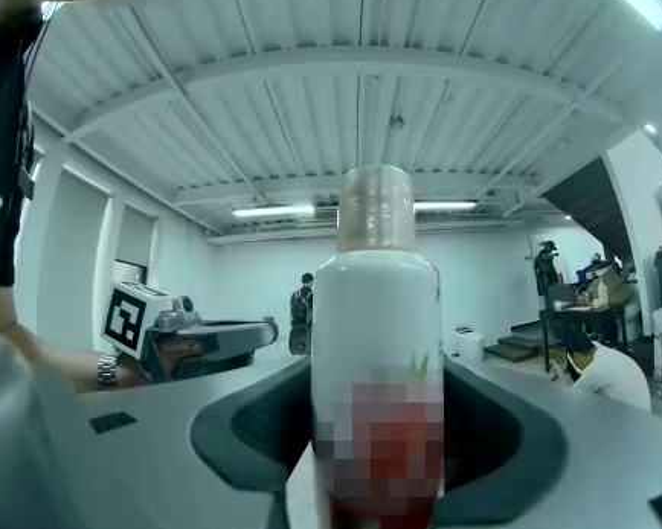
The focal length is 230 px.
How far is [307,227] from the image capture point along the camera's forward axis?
369.4 cm

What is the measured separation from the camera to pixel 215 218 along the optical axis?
3.797m

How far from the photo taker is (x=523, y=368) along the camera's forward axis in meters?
2.429

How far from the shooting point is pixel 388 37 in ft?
3.194

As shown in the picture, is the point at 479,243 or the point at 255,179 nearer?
the point at 255,179

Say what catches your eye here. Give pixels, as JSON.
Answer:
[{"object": "bottle", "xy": [379, 409]}]

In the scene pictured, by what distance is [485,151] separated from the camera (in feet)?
6.614

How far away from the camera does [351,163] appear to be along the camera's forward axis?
96.94 inches

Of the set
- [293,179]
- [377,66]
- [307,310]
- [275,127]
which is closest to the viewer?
[377,66]

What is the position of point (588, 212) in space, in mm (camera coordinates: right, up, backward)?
(4010, 708, -2180)

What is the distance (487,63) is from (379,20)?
80.0 cm

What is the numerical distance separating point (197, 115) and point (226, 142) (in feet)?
2.052

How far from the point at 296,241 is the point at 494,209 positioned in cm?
377.4

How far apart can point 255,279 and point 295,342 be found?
5.051 ft

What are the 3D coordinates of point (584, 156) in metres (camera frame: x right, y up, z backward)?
(2.779, 1.152, -1.407)

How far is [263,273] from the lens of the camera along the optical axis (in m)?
4.109

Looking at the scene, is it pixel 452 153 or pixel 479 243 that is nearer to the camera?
pixel 452 153

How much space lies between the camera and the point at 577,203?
2229 mm
